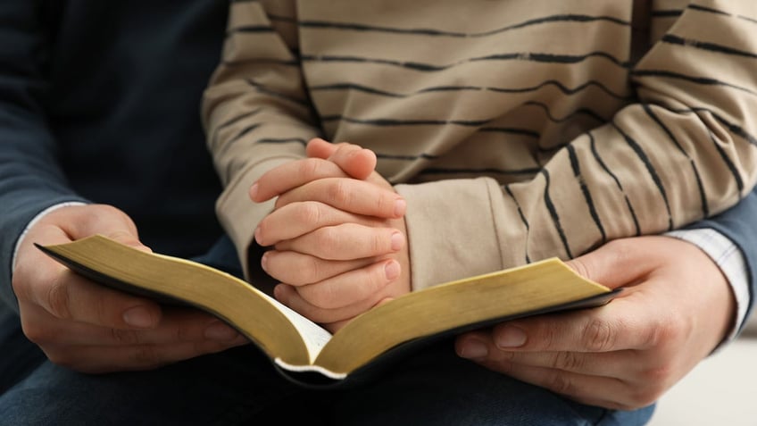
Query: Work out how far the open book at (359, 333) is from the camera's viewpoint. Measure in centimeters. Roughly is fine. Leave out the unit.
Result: 54
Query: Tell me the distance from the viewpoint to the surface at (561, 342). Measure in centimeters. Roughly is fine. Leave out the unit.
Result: 59
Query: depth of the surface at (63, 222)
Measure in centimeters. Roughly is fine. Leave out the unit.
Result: 69
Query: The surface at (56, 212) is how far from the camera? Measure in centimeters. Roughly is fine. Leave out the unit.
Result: 70
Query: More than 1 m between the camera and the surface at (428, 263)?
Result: no
